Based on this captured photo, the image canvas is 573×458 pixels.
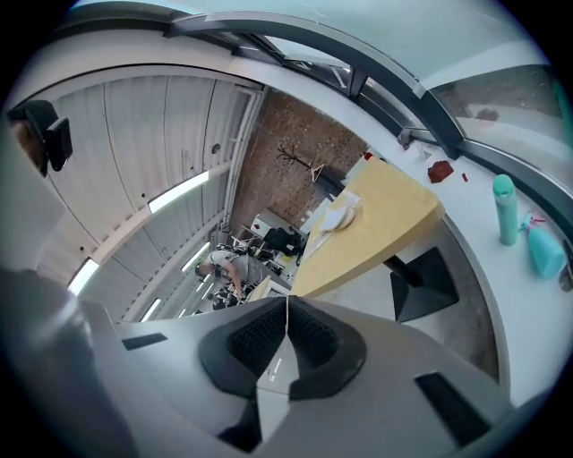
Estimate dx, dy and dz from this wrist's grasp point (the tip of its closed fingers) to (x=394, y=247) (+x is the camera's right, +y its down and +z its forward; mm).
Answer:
(227, -20, 130)

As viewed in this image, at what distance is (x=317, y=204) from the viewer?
3.243 metres

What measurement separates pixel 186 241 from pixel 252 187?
248.9 cm

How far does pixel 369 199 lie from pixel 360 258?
22.7 cm

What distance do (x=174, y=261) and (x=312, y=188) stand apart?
4.069 metres

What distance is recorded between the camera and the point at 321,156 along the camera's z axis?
248.3cm

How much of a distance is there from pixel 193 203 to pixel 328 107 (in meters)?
3.263

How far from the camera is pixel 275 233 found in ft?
8.627

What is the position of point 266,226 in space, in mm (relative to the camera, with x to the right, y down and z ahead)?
(-559, -121, 3479)

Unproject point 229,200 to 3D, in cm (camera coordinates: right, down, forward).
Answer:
(-171.9, -90.6, 376.3)

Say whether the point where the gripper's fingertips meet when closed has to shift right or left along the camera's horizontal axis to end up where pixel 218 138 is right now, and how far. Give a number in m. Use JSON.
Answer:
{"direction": "left", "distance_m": 1.410}

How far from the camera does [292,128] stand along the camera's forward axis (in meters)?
2.310

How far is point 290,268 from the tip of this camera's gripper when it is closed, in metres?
3.780

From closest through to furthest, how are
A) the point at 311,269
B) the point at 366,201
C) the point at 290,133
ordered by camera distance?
the point at 366,201
the point at 311,269
the point at 290,133

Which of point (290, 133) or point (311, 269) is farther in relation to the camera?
point (290, 133)

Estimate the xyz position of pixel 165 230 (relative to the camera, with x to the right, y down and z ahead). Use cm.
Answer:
(-260.8, -2.4, 229.9)

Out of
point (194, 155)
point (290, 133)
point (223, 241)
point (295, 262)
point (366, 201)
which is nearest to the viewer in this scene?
point (366, 201)

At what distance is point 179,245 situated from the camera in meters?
3.100

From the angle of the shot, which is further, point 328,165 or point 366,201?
point 328,165

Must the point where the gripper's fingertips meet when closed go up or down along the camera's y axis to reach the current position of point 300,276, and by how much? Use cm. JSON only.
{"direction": "down", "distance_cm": 16.0}

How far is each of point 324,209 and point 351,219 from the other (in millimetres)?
2943

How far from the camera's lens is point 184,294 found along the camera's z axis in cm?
418.2

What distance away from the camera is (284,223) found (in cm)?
377.2

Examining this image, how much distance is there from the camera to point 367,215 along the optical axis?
0.379m

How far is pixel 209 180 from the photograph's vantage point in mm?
2917

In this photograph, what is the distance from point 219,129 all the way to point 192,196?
5.113 feet

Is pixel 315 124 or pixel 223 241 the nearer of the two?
pixel 315 124
